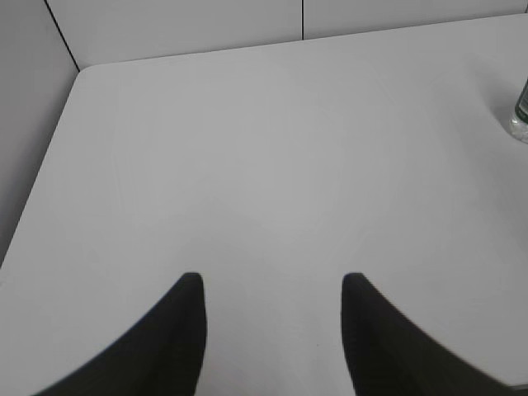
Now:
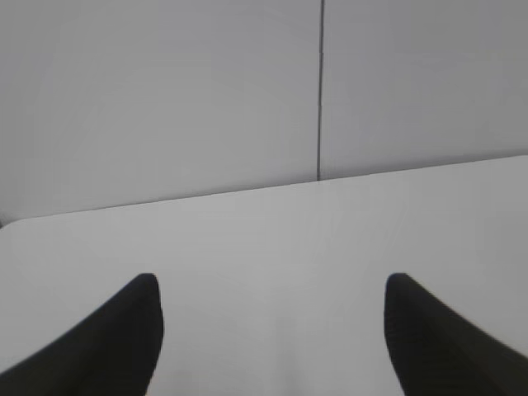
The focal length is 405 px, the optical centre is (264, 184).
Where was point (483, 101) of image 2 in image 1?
out of view
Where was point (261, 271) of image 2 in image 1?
[257, 90]
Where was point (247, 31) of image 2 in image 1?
out of view
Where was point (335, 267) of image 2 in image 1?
[304, 88]
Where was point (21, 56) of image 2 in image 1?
out of view
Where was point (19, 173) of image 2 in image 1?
[90, 28]
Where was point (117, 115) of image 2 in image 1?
out of view
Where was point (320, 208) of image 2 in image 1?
[300, 55]
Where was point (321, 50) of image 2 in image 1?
out of view
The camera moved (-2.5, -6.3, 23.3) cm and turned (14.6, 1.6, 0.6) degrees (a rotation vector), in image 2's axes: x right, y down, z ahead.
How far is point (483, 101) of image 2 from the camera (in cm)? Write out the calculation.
Same point in image 1: out of view, so can't triangulate
Depth ≈ 50.0 cm
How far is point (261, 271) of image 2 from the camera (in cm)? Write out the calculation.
Same point in image 1: (257, 90)
Lens distortion: small
Without the rotation = (257, 90) rotated by (-14.6, -1.6, -0.6) degrees = (246, 195)
Shift in y = 195 - 271 = -76 px
Pixels from centre = 195 - 184 = 11 px
Depth = (focal length · move down - pixels from centre · move ahead) / shift = (405 · (-6.3) - 11 · 23.3) / (-76) = (-2551.5 - 256.3) / (-76) = -2807.8 / (-76) = 36.9 cm
